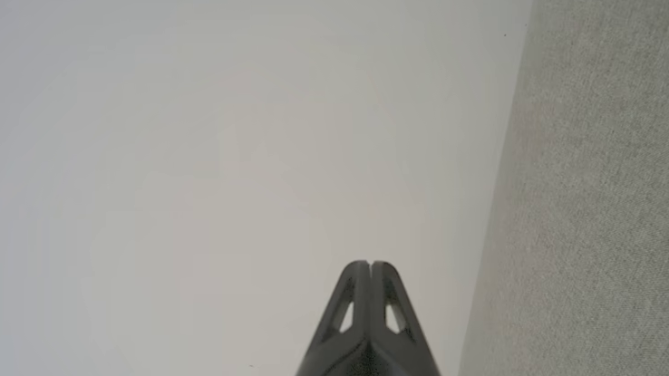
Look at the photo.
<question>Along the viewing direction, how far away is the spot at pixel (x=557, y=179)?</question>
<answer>About 266 mm.</answer>
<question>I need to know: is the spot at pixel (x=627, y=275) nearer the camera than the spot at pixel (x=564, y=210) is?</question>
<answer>Yes.</answer>
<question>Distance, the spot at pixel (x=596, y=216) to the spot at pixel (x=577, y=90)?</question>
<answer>About 74 mm.</answer>
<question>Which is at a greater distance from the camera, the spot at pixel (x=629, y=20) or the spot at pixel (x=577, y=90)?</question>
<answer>The spot at pixel (x=577, y=90).</answer>
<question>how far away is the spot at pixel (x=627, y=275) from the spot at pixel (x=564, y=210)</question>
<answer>About 69 mm.</answer>
